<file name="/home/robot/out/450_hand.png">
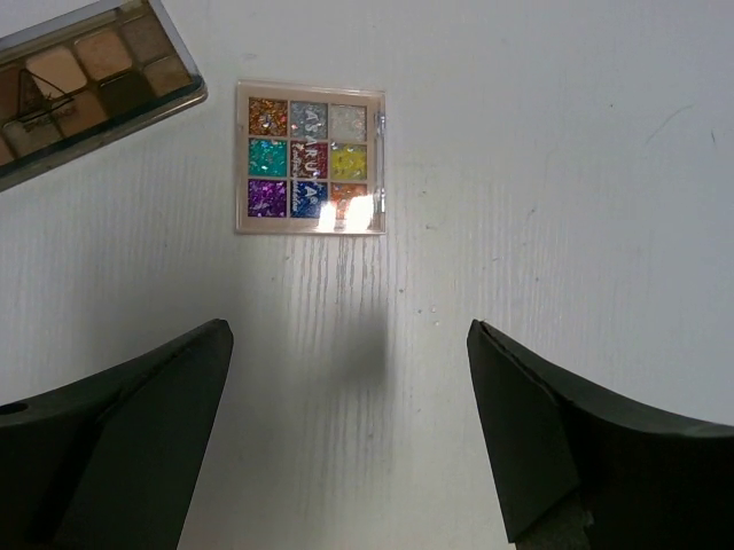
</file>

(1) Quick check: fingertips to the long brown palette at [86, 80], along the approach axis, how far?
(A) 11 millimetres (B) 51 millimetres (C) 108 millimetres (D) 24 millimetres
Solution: C
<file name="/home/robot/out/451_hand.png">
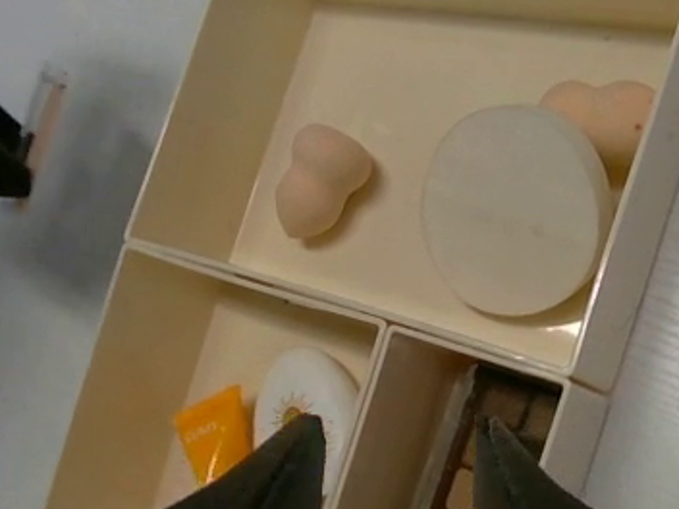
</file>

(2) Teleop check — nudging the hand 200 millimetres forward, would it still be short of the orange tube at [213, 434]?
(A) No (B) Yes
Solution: A
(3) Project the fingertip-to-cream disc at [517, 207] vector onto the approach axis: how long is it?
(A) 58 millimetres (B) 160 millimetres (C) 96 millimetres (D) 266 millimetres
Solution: B
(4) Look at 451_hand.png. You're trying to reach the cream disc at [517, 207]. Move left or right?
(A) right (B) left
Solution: A
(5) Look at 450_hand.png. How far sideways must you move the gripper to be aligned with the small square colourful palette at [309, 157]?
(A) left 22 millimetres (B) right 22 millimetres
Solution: A
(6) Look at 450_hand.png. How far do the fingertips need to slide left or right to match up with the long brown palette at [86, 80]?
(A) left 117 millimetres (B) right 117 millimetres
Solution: A
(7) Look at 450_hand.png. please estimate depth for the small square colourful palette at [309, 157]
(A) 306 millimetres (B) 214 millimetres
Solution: B
